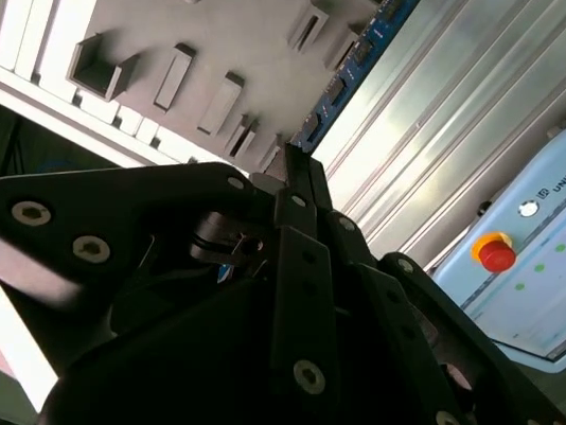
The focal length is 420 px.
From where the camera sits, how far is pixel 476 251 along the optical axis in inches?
15.80

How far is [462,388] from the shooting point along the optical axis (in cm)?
10.4

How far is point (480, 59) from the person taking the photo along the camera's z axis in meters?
0.35

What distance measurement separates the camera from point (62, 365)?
0.07m

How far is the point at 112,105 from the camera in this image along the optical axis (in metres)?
0.38

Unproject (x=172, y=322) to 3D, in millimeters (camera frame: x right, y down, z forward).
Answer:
(-19, 19, 73)

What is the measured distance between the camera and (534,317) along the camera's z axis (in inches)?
18.35

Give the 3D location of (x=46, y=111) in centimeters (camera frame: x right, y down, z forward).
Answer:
(-22.4, -9.5, 38.4)

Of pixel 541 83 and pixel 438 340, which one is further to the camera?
pixel 541 83

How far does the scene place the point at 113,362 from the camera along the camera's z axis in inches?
2.41

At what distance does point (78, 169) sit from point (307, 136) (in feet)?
4.41

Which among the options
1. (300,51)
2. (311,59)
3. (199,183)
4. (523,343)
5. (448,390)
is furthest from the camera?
(523,343)

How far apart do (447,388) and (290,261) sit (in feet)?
0.13

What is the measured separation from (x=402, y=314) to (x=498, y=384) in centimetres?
2.8

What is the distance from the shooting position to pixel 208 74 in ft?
1.16

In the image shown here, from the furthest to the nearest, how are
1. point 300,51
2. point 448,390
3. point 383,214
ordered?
point 383,214, point 300,51, point 448,390

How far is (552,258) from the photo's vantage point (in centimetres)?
41.8

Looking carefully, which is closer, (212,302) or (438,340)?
(212,302)

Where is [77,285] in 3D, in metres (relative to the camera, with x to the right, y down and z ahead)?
(-0.034, 0.012, 0.068)

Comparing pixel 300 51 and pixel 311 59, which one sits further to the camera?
pixel 311 59

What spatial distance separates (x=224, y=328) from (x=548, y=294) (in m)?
0.47

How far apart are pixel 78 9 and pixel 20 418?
2198mm
